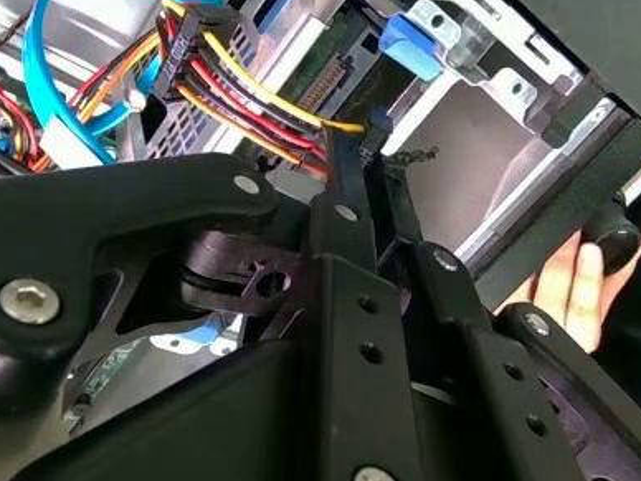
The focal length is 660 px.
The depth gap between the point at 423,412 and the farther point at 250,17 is eleven centimetres.
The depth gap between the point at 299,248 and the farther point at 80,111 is twelve centimetres.
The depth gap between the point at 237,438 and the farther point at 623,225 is thirty-five centimetres.
